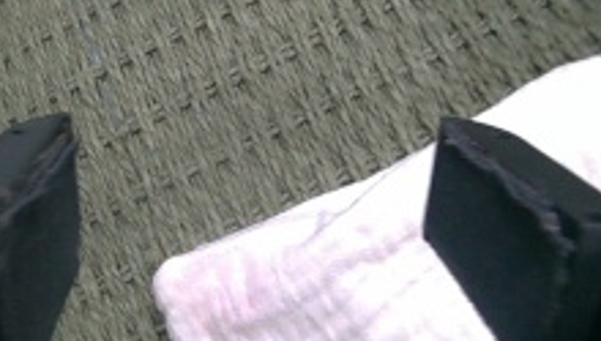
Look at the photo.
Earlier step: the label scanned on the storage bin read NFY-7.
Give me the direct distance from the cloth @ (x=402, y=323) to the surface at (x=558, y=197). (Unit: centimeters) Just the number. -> 9.1
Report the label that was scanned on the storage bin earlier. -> The label scanned on the storage bin was NFY-7.
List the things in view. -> cloth, woven surface, two gripper fingers
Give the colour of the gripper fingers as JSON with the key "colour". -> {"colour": "black"}
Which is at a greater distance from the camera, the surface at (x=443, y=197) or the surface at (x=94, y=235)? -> surface at (x=94, y=235)
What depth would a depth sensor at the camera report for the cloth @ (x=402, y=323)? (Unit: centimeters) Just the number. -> 16.1
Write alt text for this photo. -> A white and pale pink cloth lies on a woven green-brown surface between two dark gripper fingers.
